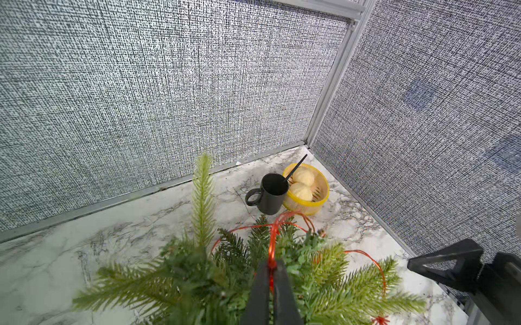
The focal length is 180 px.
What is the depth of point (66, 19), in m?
0.28
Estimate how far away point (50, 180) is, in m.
0.41
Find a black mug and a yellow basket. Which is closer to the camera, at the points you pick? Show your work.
Black mug: at (272, 198), depth ≈ 49.8 cm
Yellow basket: at (294, 203), depth ≈ 55.5 cm
Depths: 49.8 < 55.5
Closer: black mug
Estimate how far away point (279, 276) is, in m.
0.08
